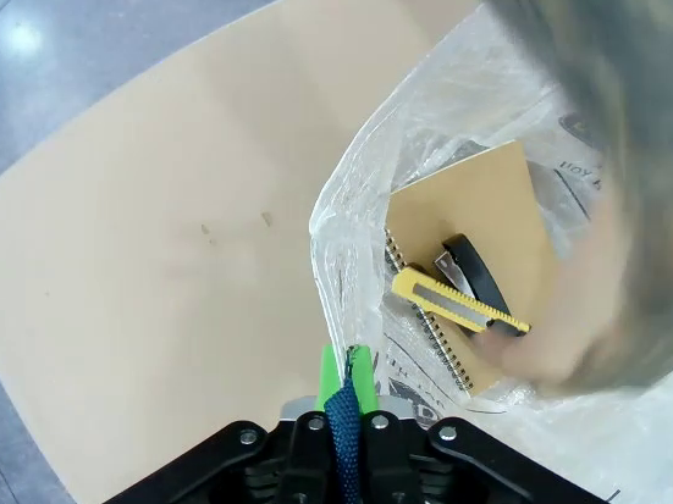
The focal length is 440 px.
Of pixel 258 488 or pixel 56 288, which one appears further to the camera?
pixel 56 288

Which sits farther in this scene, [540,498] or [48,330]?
[48,330]

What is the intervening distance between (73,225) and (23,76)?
1440 millimetres

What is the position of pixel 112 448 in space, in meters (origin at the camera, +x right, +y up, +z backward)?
(-0.242, -0.211, -0.401)

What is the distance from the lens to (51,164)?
1.276ft

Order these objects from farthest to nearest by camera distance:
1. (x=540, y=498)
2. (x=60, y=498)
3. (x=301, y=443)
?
(x=60, y=498)
(x=301, y=443)
(x=540, y=498)

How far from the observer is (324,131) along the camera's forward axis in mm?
396

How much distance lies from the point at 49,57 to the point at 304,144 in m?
1.506

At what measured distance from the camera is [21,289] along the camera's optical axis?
0.392m

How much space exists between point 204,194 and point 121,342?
169 millimetres

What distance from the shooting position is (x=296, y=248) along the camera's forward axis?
39.9 centimetres

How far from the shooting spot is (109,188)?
39.2 centimetres

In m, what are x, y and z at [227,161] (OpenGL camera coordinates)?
(-0.101, 0.083, -0.395)

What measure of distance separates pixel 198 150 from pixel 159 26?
1.221m

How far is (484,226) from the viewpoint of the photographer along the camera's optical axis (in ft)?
0.947

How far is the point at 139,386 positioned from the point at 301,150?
0.919ft

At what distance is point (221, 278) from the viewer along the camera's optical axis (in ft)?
1.306

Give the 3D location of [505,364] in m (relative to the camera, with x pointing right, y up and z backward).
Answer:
(0.126, -0.085, -0.309)

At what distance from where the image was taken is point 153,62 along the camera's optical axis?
1299mm

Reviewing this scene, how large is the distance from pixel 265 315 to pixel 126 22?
55.58 inches

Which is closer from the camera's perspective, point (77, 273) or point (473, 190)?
point (473, 190)

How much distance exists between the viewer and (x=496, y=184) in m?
0.287

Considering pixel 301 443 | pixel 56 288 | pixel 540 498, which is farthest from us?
pixel 56 288
